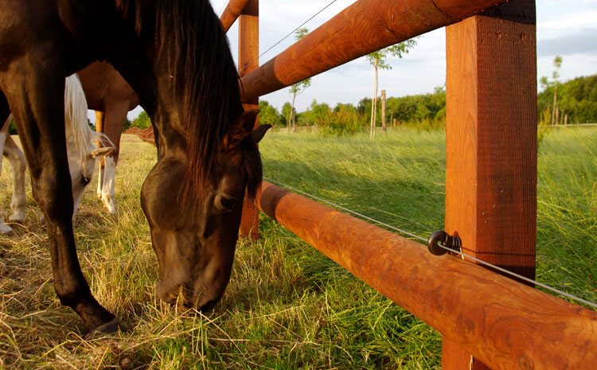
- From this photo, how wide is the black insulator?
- ~3.8 centimeters
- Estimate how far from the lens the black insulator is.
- ~68.5 centimeters
